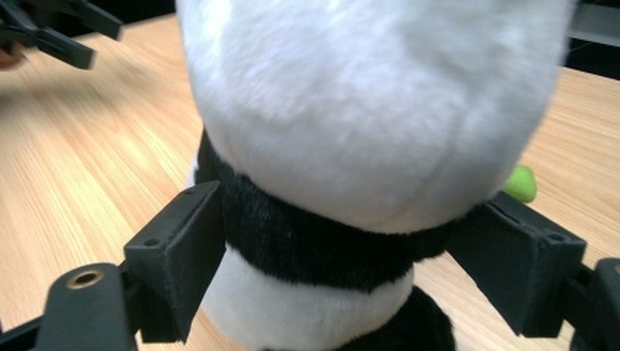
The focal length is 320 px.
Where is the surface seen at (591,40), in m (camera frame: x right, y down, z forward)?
(1.377, -0.660, 1.545)

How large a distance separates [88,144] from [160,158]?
8.6 centimetres

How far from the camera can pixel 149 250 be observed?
0.200 ft

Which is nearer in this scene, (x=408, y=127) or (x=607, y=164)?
(x=408, y=127)

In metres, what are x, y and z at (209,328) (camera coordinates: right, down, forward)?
(-0.057, 0.088, 0.182)

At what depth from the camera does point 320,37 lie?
0.07 m

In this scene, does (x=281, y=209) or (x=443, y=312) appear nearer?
(x=281, y=209)

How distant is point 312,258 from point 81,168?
0.939ft

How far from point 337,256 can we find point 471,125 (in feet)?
0.16

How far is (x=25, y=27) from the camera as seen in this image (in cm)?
27.4

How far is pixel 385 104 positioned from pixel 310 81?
0.02 metres

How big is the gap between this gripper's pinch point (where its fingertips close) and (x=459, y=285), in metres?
0.14

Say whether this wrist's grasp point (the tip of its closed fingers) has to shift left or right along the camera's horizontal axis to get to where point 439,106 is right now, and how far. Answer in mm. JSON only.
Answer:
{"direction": "right", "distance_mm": 20}

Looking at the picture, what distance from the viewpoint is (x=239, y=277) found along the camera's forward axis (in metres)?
0.10

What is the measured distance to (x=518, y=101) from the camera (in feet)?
0.23

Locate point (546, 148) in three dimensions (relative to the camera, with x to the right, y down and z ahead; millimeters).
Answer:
(222, -25, 296)

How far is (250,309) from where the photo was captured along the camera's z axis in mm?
114

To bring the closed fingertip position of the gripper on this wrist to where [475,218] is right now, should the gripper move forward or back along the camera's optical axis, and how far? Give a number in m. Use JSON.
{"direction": "back", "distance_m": 0.030}

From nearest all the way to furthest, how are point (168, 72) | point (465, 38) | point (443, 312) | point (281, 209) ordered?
1. point (465, 38)
2. point (281, 209)
3. point (443, 312)
4. point (168, 72)

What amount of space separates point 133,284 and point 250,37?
0.194 ft

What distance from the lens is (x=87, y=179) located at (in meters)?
0.28

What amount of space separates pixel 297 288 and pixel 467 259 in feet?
0.17

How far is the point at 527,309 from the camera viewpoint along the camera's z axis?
0.07m

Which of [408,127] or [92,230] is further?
[92,230]

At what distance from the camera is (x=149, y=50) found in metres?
0.48

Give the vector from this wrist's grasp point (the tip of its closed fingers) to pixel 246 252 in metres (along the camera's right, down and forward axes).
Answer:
(-0.028, 0.016, -0.018)

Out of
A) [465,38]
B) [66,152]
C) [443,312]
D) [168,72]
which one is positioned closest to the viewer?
[465,38]
